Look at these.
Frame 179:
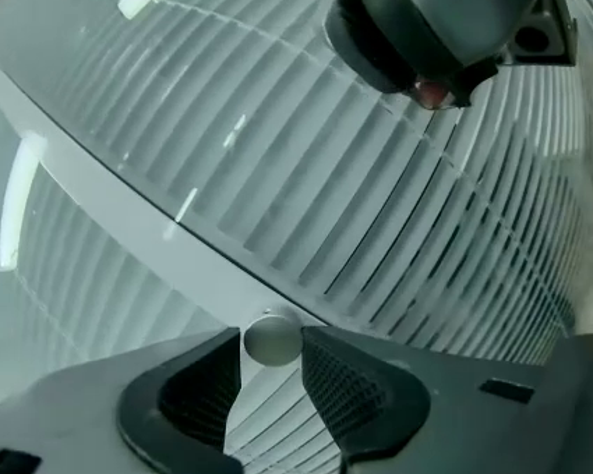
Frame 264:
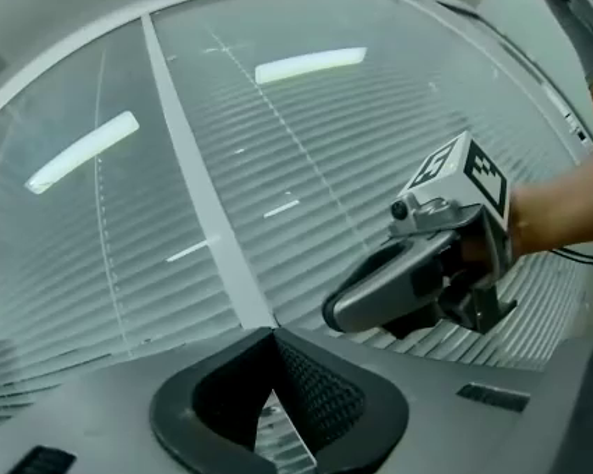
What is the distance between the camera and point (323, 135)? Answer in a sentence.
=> Along the camera's viewing axis, point (323, 135) is 30.0 cm out.
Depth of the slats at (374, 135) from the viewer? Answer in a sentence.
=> The estimated depth of the slats at (374, 135) from the camera is 31.3 cm.
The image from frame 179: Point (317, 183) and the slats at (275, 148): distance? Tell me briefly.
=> Straight-line distance, point (317, 183) to the slats at (275, 148): 3.9 cm.
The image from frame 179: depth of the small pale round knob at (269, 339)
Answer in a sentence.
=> The scene depth at the small pale round knob at (269, 339) is 10.6 cm.
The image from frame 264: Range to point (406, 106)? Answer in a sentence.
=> The camera is separated from point (406, 106) by 35.1 cm.
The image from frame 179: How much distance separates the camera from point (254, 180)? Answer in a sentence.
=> The distance from the camera to point (254, 180) is 14.4 cm.
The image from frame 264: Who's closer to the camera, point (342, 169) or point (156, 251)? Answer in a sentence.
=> Comparing point (342, 169) with point (156, 251), the nearer to the camera is point (156, 251).
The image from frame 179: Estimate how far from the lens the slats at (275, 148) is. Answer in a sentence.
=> Looking through the camera, the slats at (275, 148) are about 14.3 cm away.
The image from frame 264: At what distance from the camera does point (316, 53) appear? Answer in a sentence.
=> The range from the camera to point (316, 53) is 37.7 cm.
